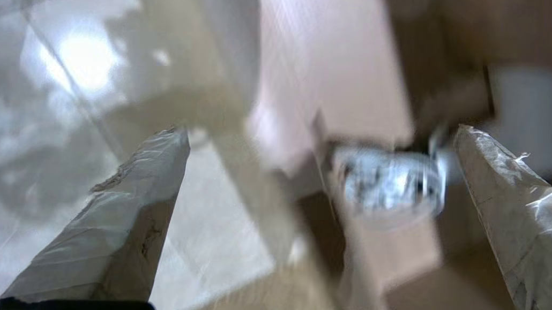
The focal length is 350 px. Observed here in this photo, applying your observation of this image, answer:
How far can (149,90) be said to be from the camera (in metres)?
0.257

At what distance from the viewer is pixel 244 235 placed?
319 mm

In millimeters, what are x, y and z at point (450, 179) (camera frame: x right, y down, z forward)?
(177, 25, 339)

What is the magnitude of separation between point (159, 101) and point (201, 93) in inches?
1.21

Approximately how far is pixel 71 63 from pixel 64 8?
34 mm

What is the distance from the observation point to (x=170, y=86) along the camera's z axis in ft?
0.847

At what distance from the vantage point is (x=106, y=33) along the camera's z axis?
0.239 metres

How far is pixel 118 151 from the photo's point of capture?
27.0 centimetres

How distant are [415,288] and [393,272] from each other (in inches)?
1.61

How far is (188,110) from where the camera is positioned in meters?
0.267

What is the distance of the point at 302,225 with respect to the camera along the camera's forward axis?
0.327m

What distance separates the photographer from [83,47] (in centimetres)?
24.0

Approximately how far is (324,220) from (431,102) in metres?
0.148

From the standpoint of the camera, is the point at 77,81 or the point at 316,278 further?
the point at 316,278

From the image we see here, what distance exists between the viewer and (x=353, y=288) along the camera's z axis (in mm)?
368

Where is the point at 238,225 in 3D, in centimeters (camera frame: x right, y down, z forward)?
(-3.4, 6.4, 31.4)

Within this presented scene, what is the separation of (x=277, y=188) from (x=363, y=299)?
17.6cm

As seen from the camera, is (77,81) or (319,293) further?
(319,293)

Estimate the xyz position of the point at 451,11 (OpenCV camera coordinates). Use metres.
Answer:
(0.147, -0.121, 0.282)

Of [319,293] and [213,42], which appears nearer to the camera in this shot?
[213,42]
